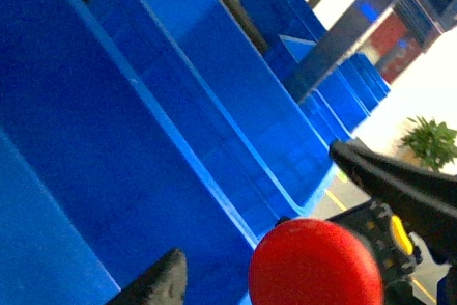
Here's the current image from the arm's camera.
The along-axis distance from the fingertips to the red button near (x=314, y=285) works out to 1.3 centimeters.
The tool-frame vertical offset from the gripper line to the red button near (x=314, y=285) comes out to 2.1 centimeters down.
